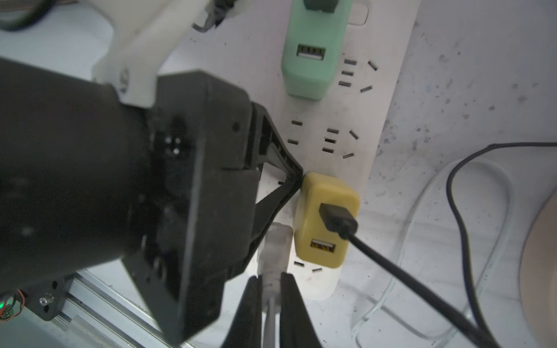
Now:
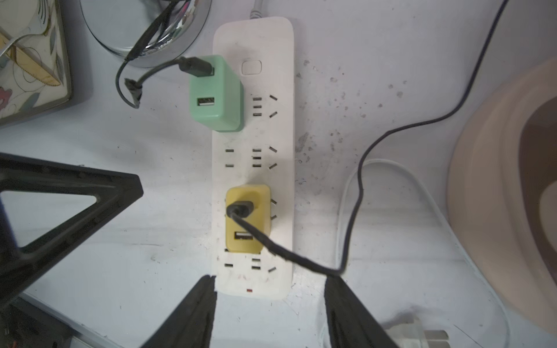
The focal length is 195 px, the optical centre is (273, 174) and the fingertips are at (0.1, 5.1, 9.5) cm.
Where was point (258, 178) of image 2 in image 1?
[326, 166]
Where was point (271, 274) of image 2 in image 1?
[314, 274]
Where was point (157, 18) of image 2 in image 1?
out of view
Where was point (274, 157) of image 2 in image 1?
[352, 145]
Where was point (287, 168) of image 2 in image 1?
[366, 162]
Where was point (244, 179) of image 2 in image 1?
[308, 163]
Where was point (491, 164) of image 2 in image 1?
out of view
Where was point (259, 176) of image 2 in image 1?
[328, 164]
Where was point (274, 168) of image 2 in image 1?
[349, 158]
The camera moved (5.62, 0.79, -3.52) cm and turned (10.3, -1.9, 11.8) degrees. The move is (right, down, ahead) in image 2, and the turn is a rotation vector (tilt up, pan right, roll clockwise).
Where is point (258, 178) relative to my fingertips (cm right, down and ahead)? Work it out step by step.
In image 1: (326, 166)
Lens distortion: small
With the camera's turn undone = (326, 166) rotated by (-10.3, 1.9, -11.8) degrees = (334, 190)
Disparity in x = 334 - 258 = 76 px
Pixels from centre = 334 - 273 = 61 px
Depth = (focal length × move right - pixels from centre × move ahead) / disparity = (195 × 5.62 - 61 × (-3.52)) / 76 = (1095.9 - (-214.72)) / 76 = 1310.62 / 76 = 17.2 cm
Right of the camera = (x - centre x) × depth / focal length = (258 - 273) × 17.2 / 195 = -1.3 cm
Down from the camera = (y - centre y) × depth / focal length = (178 - 174) × 17.2 / 195 = 0.4 cm
Offset = (right, down, depth) - fingertips = (-1.3, 0.4, 17.2) - (0.1, 5.1, 9.5) = (-1.4, -4.7, 7.7) cm
Between the fingers? no
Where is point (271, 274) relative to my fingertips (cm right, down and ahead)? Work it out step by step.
In image 1: (314, 274)
Lens distortion: small
With the camera's turn undone = (314, 274) rotated by (-10.3, 1.9, -11.8) degrees = (352, 311)
Disparity in x = 352 - 271 = 81 px
Pixels from centre = 352 - 273 = 79 px
Depth = (focal length × move right - pixels from centre × move ahead) / disparity = (195 × 5.62 - 79 × (-3.52)) / 81 = (1095.9 - (-278.08)) / 81 = 1373.98 / 81 = 17.0 cm
Right of the camera ≈ -0.2 cm
Down from the camera ≈ 8.1 cm
Offset = (right, down, depth) - fingertips = (-0.2, 8.1, 17.0) - (0.1, 5.1, 9.5) = (-0.3, 3.0, 7.5) cm
Between the fingers? no
